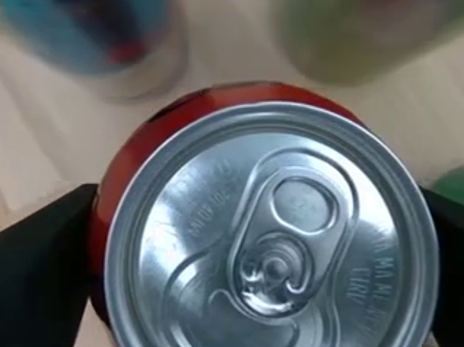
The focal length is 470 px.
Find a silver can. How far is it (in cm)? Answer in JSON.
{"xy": [272, 254], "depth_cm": 7.4}
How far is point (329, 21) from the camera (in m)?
0.15
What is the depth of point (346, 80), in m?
0.19
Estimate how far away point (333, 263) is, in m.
0.07
